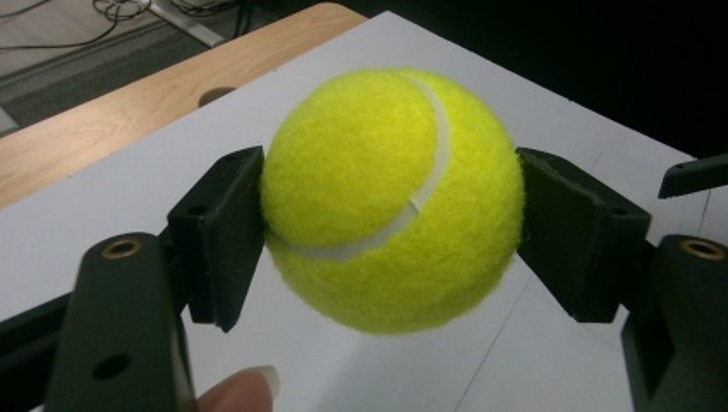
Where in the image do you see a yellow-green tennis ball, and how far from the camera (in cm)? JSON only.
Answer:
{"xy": [394, 199], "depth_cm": 6.2}

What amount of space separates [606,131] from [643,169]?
5.4 centimetres

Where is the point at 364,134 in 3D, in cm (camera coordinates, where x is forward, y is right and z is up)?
(6.3, 0.0, 1.2)

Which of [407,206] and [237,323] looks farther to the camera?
[237,323]

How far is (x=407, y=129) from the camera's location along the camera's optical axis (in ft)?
0.205

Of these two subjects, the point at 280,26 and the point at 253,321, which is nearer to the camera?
the point at 253,321

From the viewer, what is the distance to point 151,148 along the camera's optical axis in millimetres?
292

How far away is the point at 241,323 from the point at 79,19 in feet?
6.699

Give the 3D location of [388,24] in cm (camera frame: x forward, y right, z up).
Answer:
(46.5, 3.1, 22.7)

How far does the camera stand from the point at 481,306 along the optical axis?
0.801 feet

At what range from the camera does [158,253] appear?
0.068 metres

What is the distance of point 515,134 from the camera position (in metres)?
0.359

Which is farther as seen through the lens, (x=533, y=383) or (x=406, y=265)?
(x=533, y=383)

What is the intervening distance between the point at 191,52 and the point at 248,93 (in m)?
1.472

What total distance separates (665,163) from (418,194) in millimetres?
412

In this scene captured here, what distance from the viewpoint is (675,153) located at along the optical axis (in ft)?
1.215

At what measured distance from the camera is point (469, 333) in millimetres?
232

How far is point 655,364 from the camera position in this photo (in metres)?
0.063
